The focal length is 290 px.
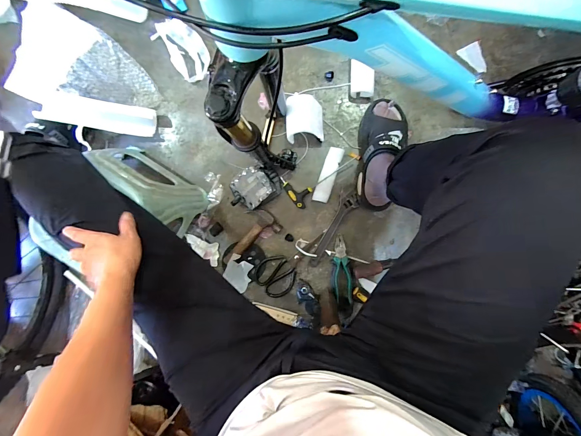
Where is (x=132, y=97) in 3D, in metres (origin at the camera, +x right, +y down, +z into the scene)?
(-0.427, -0.327, 0.784)

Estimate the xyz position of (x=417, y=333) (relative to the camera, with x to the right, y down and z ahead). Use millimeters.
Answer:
(149, 136, 337)

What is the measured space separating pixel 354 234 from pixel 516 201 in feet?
1.65

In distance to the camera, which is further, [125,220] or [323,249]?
[323,249]

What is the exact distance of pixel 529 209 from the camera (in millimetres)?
273

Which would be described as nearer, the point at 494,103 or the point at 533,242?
the point at 533,242

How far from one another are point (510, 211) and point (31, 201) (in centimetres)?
68.4

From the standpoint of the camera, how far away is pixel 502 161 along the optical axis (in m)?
0.28

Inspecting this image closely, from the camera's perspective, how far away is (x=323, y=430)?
276mm

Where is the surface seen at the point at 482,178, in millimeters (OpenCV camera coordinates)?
(197, -40, 288)

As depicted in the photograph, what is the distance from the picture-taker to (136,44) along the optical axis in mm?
793

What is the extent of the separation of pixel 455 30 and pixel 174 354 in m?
0.95

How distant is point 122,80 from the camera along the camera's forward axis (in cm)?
77.2

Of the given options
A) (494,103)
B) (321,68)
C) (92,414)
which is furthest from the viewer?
(321,68)

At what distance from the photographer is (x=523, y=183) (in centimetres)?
27.3

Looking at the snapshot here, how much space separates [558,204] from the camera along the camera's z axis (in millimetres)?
261

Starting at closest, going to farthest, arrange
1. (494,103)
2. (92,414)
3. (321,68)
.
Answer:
(92,414) → (494,103) → (321,68)

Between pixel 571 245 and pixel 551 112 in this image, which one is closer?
pixel 571 245

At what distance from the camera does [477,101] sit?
428 mm

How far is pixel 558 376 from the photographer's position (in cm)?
74.9

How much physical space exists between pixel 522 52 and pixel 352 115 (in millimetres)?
445

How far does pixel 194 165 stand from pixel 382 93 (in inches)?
21.29

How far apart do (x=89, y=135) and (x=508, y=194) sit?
0.95 meters
